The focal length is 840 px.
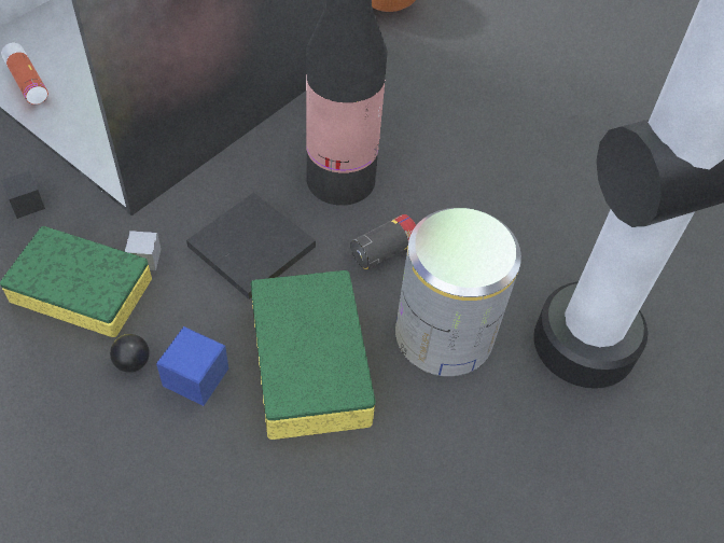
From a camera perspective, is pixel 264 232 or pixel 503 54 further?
pixel 503 54

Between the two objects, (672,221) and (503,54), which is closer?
(672,221)

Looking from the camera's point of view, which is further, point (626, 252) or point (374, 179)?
point (374, 179)

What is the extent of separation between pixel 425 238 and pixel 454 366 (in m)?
0.105

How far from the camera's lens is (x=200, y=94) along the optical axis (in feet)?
2.222

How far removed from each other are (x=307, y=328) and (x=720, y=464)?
0.300 metres

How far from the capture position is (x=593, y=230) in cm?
71.1

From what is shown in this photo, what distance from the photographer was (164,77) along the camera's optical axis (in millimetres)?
631

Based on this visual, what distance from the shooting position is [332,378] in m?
0.573

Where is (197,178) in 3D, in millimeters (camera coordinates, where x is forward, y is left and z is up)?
(724, 143, 81)

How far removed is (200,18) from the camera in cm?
62.7

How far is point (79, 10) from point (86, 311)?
0.211 m

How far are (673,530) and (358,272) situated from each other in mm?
290

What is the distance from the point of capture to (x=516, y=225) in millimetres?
710

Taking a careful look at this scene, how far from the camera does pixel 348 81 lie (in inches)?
23.83

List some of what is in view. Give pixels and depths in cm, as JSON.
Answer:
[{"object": "tile", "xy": [251, 244], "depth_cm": 67.3}, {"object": "sponge", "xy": [311, 354], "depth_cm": 58.3}, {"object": "ball", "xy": [129, 352], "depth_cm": 58.8}, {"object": "block", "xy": [144, 247], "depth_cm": 64.9}]

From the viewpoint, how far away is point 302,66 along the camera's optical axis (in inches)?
30.29

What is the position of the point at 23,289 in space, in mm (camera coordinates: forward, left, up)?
(614, 252, -13)
